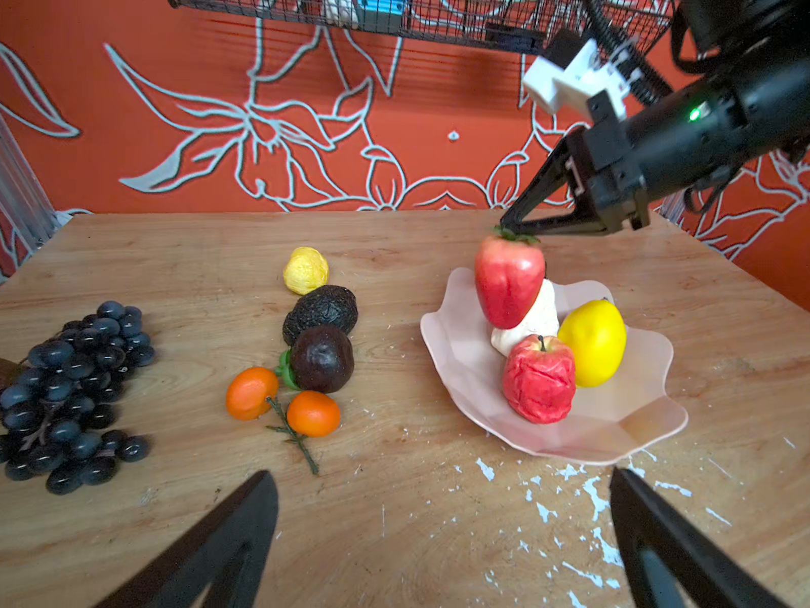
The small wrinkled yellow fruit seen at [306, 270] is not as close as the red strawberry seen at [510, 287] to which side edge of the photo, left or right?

right

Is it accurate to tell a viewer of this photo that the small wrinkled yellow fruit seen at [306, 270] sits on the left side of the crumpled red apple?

yes

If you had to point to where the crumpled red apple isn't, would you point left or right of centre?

left

